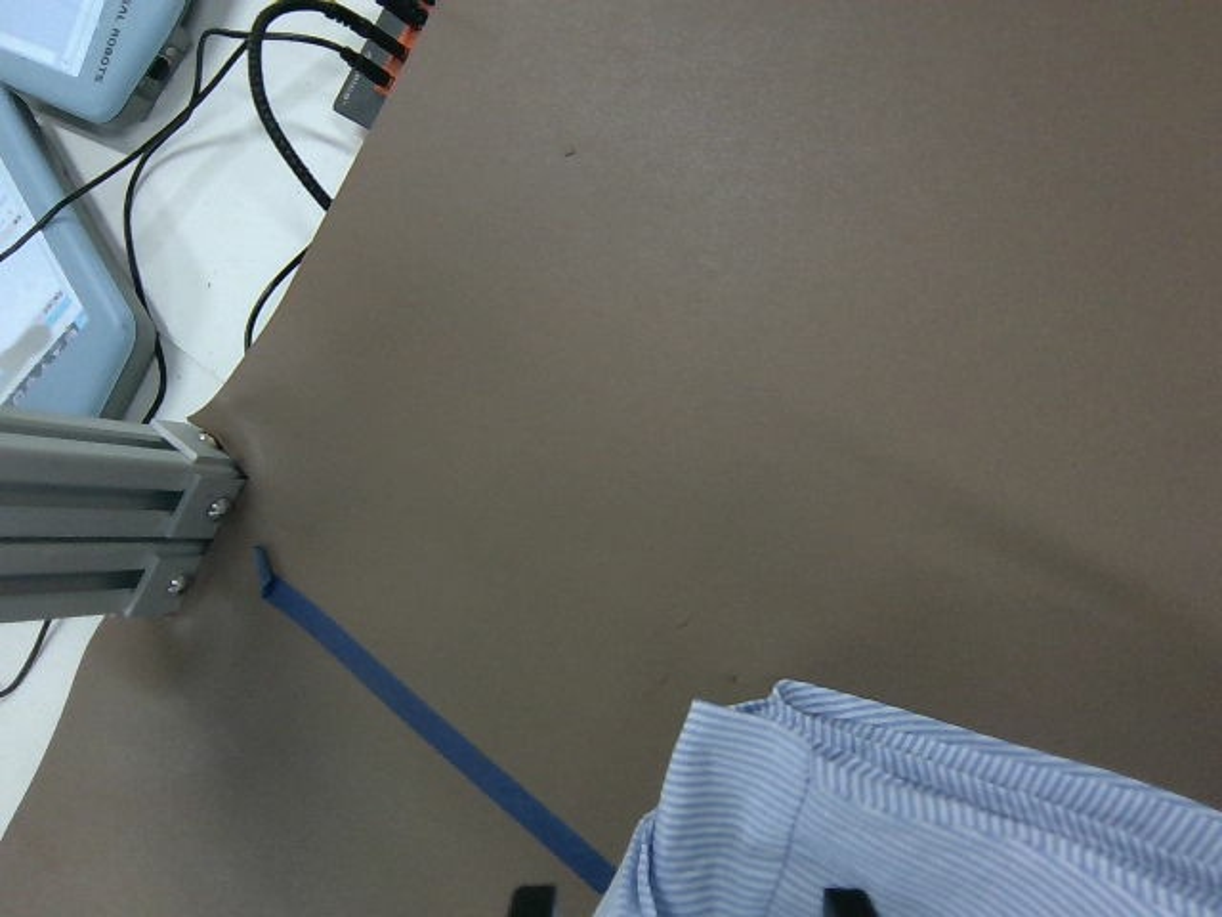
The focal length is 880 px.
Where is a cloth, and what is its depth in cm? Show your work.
Pixel: (804, 791)
Opposite edges: (661, 799), (1186, 799)
Apparent span = 1186 - 661 = 525 px
True span ≈ 12.8 cm
Depth = focal length × true span / apparent span = 880 × 12.8 / 525 = 21.5 cm
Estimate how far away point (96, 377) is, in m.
0.469
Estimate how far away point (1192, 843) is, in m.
0.208
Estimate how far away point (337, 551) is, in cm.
31.4
